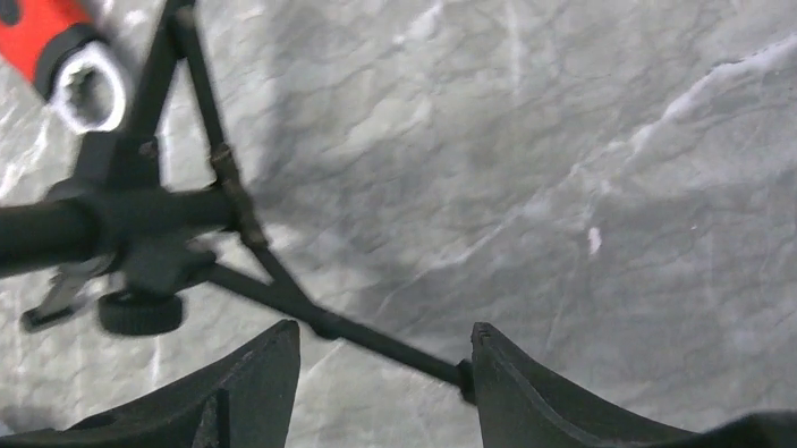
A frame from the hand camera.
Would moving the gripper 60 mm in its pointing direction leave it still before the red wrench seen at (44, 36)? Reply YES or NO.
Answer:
YES
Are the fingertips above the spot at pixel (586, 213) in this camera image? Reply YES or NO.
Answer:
NO.
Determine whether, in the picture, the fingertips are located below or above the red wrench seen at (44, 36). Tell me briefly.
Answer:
In the picture, the fingertips are below the red wrench seen at (44, 36).
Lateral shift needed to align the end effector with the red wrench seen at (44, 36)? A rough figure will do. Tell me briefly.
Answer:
119 mm left, roughly.
